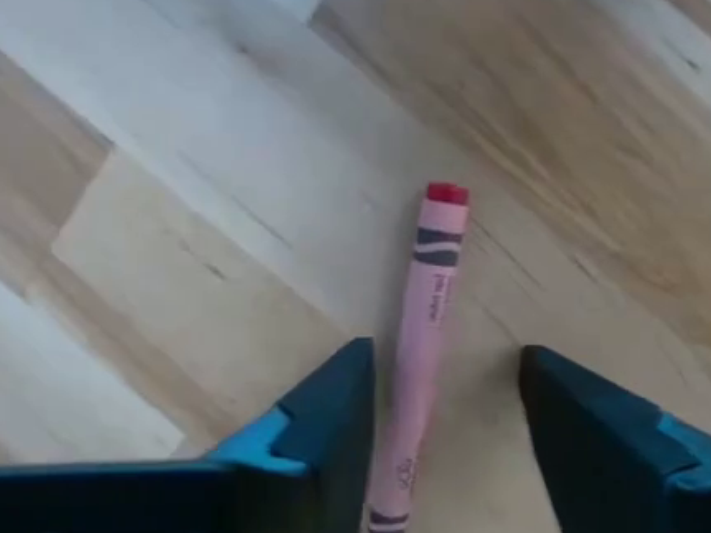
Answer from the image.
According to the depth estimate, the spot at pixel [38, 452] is 0.138 metres from the camera.
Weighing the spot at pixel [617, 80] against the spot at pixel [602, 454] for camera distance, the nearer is the spot at pixel [602, 454].
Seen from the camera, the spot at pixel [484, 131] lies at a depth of 0.100 metres.
